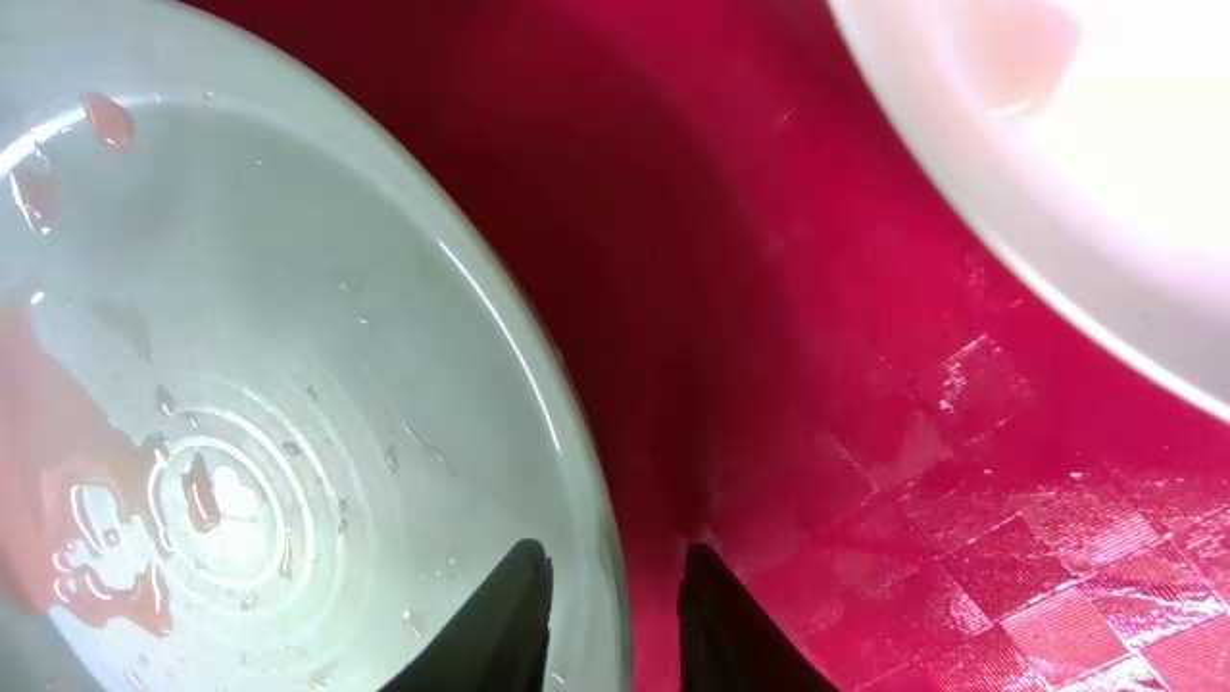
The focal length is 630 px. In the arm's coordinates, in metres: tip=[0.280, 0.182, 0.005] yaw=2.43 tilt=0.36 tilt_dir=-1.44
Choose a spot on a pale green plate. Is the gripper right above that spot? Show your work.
Pale green plate: at (250, 385)
Going straight down, the gripper lands at: (622, 545)
Gap right in the image: about -0.073 m
Gap up in the image: about 0.022 m
Image right, in the arm's axes = (cos(yaw), sin(yaw)) = (cos(2.43), sin(2.43)) = (-0.757, 0.653)
Image up, in the arm's axes = (-sin(yaw), cos(yaw)) = (-0.653, -0.757)
Move = gap right * image right + gap up * image up = -0.073 * (-0.757, 0.653) + 0.022 * (-0.653, -0.757) = (0.041, -0.064) m
Target = tip + move = (0.280, 0.182) + (0.041, -0.064) = (0.321, 0.118) m
Length of the move = sqrt(0.041^2 + (-0.064)^2) = 0.076 m
Lined up (within 0.02 m)? 0.076 >= 0.02, so no
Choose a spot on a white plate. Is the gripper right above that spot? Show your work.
White plate: at (1077, 173)
Going straight down, the gripper lands at: (622, 545)
Gap right in the image: about 0.058 m
Gap up in the image: about 0.059 m
Image right, in the arm's axes = (cos(yaw), sin(yaw)) = (cos(2.43), sin(2.43)) = (-0.757, 0.653)
Image up, in the arm's axes = (-sin(yaw), cos(yaw)) = (-0.653, -0.757)
Move = gap right * image right + gap up * image up = 0.058 * (-0.757, 0.653) + 0.059 * (-0.653, -0.757) = (-0.082, -0.007) m
Target = tip + move = (0.280, 0.182) + (-0.082, -0.007) = (0.198, 0.175) m
Length of the move = sqrt((-0.082)^2 + (-0.007)^2) = 0.082 m
Lined up (within 0.02 m)? 0.082 >= 0.02, so no
